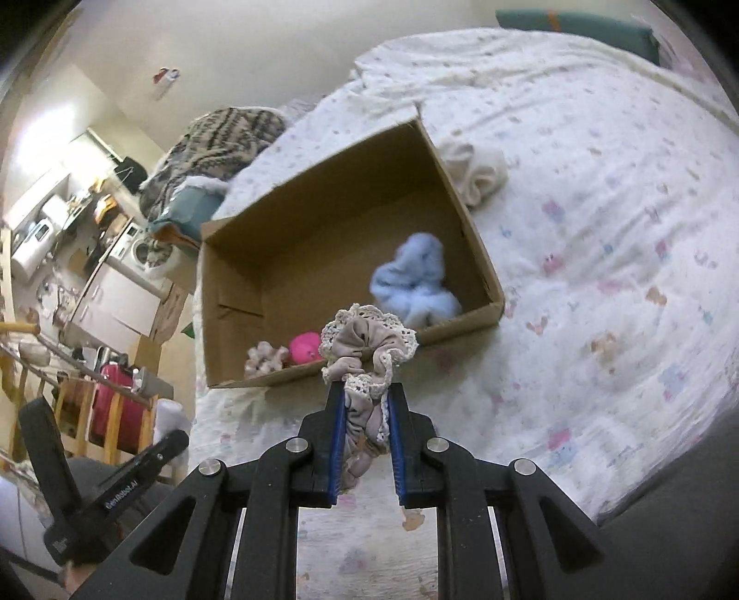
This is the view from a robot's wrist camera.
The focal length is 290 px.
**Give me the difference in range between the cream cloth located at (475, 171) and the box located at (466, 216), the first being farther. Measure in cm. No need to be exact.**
10

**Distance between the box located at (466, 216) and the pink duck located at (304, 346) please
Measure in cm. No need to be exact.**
20

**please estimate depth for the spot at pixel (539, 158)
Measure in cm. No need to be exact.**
29

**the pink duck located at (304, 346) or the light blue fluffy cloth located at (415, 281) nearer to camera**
light blue fluffy cloth

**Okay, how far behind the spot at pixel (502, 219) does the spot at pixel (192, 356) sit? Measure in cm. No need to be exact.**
123

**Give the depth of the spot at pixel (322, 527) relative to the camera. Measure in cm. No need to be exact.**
21

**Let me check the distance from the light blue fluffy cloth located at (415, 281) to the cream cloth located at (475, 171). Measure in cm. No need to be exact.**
16

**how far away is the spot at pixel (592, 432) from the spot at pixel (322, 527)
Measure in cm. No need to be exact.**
24

